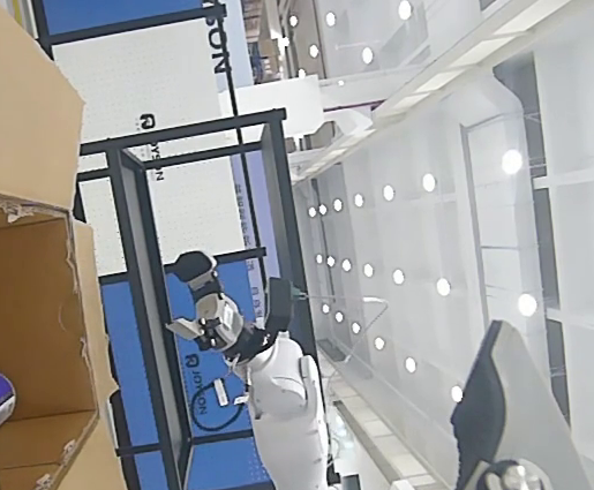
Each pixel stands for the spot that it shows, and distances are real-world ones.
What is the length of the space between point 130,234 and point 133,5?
2490 mm

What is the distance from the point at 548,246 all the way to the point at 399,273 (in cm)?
177.8

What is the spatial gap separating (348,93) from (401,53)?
0.684 meters

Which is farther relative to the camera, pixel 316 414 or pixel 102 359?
pixel 316 414

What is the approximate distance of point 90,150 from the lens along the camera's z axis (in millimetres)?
1096

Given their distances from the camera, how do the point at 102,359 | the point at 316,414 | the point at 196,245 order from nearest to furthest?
1. the point at 102,359
2. the point at 316,414
3. the point at 196,245

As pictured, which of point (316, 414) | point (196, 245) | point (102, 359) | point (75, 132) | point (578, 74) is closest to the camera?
point (75, 132)

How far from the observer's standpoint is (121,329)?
303.8 centimetres

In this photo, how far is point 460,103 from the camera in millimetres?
5997

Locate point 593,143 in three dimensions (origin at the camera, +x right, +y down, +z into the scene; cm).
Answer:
(245.1, -83.1, 499.2)

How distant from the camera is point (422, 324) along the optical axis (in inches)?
259.81

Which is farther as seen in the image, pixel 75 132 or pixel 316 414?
pixel 316 414

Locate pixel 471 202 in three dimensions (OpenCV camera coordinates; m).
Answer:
(1.747, -0.418, 5.927)

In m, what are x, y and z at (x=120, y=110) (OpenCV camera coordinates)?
(-1.008, -0.775, 3.145)

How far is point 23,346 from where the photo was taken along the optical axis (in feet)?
1.897

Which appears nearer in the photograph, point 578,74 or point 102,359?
point 102,359

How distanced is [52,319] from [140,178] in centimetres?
77.6

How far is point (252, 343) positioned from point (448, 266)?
5783 mm

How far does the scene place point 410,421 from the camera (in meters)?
6.611

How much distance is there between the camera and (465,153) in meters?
5.945

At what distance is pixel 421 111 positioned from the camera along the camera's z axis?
637.2cm

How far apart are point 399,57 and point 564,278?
2.731 metres

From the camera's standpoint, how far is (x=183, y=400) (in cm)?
141.0
